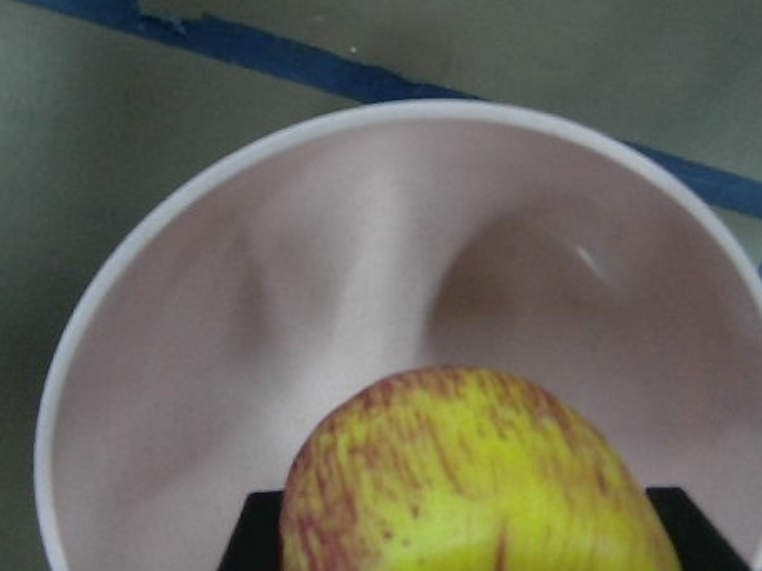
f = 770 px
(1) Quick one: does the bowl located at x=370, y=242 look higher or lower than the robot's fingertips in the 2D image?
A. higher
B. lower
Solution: A. higher
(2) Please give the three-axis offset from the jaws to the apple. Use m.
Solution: 0.003 m to the left, 0.015 m up, 0.027 m back
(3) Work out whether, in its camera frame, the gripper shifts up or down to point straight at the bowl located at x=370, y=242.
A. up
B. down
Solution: A. up
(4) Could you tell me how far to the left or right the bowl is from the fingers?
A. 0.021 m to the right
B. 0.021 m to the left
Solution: B. 0.021 m to the left
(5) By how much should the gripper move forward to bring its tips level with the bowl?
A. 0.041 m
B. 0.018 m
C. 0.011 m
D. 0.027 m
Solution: A. 0.041 m
